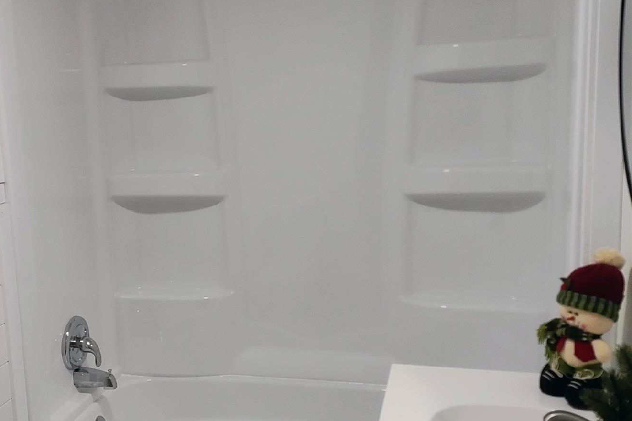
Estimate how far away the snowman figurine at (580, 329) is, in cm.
163.5
